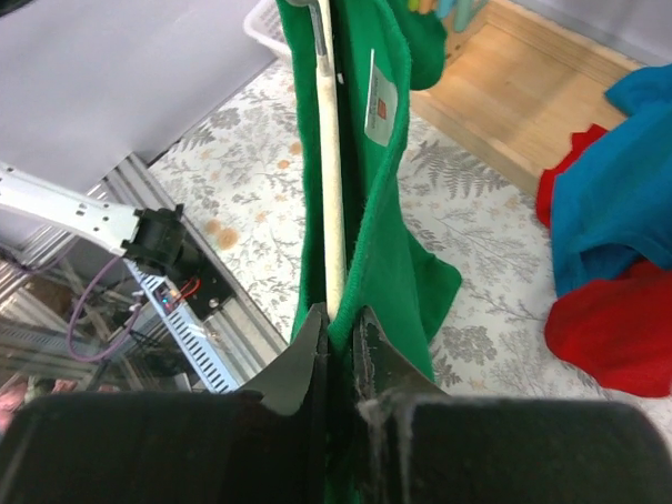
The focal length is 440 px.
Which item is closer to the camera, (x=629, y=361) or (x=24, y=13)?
(x=629, y=361)

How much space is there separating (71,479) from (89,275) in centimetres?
95.3

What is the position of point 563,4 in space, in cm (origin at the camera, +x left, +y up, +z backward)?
(-40.6, 44.1, -76.0)

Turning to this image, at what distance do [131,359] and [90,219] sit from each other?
1.430ft

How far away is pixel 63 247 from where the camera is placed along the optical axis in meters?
0.851

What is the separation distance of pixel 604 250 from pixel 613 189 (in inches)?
9.14

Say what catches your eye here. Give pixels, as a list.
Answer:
- t-shirt (391, 238)

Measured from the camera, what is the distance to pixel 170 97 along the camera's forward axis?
2.788ft

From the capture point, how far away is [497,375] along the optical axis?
554mm

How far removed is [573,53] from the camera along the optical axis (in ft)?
2.226

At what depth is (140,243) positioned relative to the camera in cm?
59.3

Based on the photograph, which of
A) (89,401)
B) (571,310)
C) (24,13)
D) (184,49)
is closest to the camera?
(89,401)

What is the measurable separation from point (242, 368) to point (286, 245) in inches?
7.89

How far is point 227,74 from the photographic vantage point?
0.886 m

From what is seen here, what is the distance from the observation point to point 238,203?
765 mm

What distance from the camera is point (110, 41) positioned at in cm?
72.0

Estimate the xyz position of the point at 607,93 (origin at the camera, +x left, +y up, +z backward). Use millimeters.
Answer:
(-414, 241, -649)

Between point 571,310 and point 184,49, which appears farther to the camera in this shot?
point 184,49
